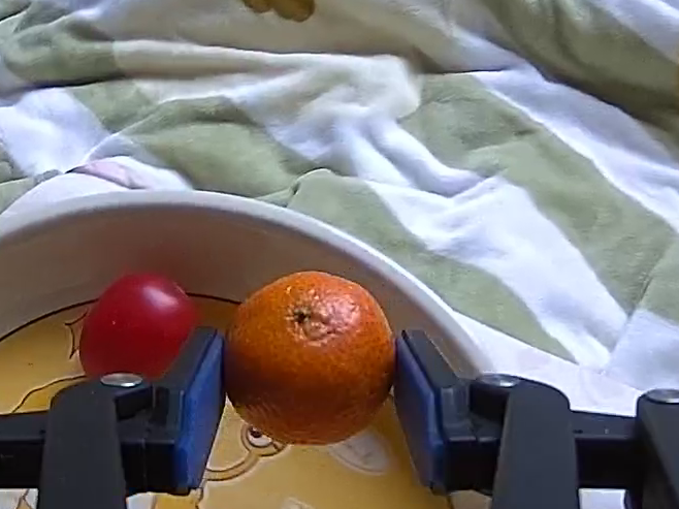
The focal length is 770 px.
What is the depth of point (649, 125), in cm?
48.7
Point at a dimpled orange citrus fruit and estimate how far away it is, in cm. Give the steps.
Position in the image: (308, 342)
Endpoints: (309, 272), (309, 443)
Span in pixels = 443 - 272 = 171 px
Physical span ≈ 3.1 cm
Distance = focal length × physical span / span in pixels = 770 × 3.1 / 171 = 14.0 cm
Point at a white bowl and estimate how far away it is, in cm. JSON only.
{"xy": [44, 262], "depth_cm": 20.4}
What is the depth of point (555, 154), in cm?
47.0
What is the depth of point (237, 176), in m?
0.482
